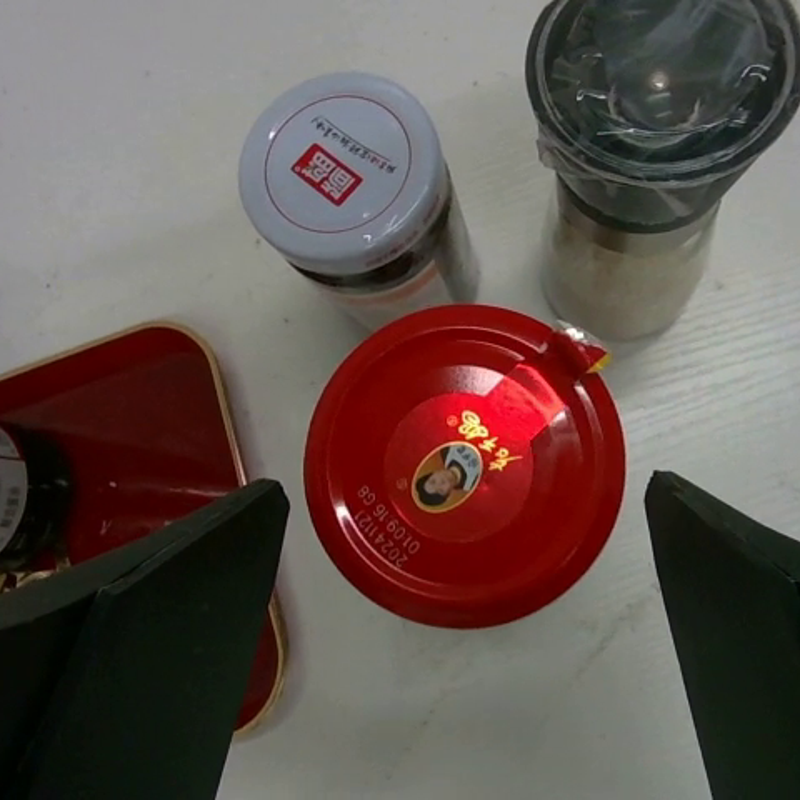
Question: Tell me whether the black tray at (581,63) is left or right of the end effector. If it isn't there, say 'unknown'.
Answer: unknown

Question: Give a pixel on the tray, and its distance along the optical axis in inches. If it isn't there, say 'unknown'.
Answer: (142,419), 11.2 in

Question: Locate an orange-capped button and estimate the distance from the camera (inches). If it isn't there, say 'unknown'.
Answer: unknown

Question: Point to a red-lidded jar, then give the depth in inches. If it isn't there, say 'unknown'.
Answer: (464,437), 5.1 in

